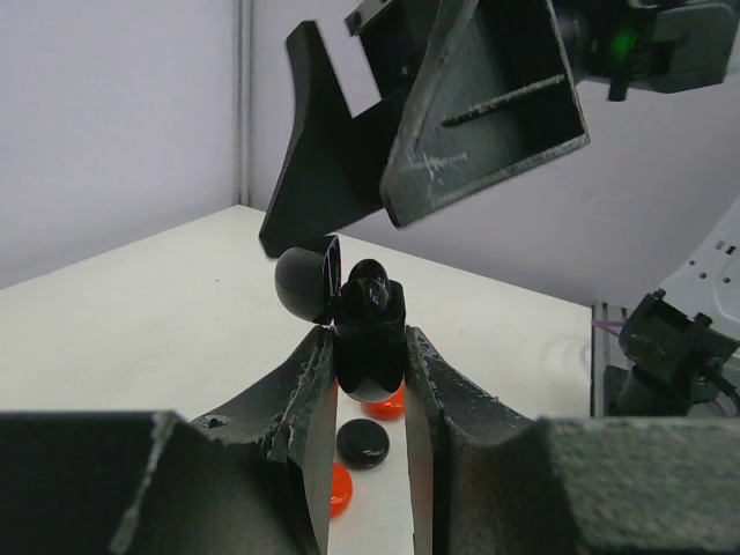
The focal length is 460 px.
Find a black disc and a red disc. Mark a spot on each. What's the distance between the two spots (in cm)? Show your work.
Black disc: pixel (363, 442), depth ≈ 39.7 cm
Red disc: pixel (342, 496), depth ≈ 34.8 cm
Offset in the image plane ≈ 2.9 cm
Depth offset = 39.7 - 34.8 = 4.9 cm
Distance = sqrt(offset in the image plane^2 + depth offset^2) = sqrt(2.9^2 + 4.9^2) = 5.7 cm
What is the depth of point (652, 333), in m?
0.430
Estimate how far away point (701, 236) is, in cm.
67.0
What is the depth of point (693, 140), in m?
0.632
